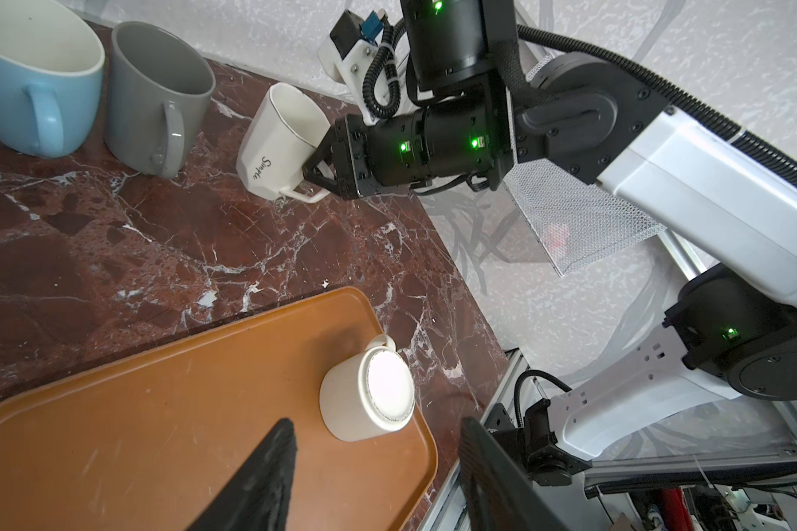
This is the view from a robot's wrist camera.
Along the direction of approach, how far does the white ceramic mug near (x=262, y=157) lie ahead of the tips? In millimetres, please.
280 mm from the fingertips.
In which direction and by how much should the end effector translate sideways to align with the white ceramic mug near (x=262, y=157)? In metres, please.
Just about 0.122 m to the left.
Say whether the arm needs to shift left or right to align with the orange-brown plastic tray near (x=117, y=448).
My answer: left.
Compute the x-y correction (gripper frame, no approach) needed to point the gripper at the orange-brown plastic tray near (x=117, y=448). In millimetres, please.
Move the gripper 195 mm to the left and 131 mm down.
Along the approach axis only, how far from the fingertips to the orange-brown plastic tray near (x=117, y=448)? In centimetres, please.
Approx. 8.4 cm.
